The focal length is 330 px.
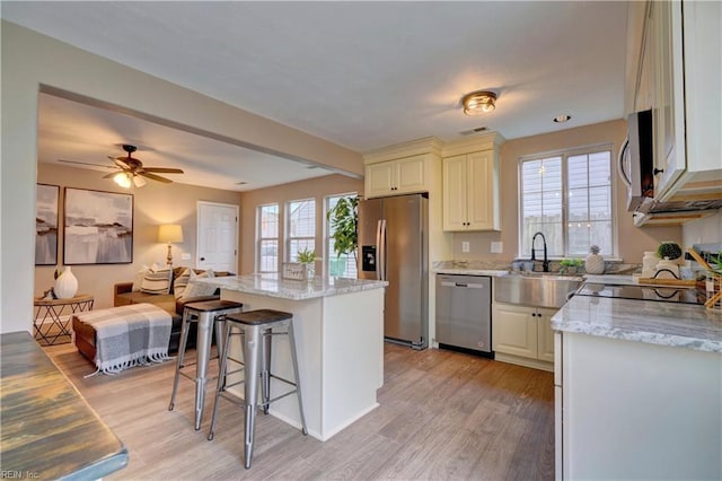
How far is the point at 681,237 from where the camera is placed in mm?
2859

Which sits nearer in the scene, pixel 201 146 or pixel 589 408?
pixel 589 408

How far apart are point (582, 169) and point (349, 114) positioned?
2.49m

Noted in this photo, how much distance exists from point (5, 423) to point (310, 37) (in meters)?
2.11

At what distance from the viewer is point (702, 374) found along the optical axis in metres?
0.96

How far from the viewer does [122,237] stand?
216 inches

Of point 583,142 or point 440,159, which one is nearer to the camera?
point 583,142

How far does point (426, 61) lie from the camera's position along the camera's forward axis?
2223mm

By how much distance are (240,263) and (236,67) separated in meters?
5.52

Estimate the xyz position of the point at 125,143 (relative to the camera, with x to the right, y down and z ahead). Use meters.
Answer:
(-2.84, -1.16, 3.97)

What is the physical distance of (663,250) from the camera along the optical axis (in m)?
2.40

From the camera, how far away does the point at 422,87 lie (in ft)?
8.43

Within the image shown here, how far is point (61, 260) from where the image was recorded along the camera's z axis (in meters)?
4.91

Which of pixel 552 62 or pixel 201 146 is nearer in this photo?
pixel 552 62

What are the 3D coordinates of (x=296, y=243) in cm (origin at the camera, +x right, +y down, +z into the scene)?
(-124, 5, 630)

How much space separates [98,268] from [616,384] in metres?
6.54

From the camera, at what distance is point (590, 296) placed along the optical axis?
68.4 inches

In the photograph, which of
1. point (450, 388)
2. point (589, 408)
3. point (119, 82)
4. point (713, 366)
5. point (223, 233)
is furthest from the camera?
point (223, 233)

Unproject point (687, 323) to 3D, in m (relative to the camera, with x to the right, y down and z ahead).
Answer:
(1.08, 0.27, 1.09)

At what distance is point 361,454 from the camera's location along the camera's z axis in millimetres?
1844

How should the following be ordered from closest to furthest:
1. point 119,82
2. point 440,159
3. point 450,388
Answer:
point 119,82 → point 450,388 → point 440,159

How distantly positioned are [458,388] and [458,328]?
0.99 m

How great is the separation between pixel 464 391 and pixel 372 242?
203 cm
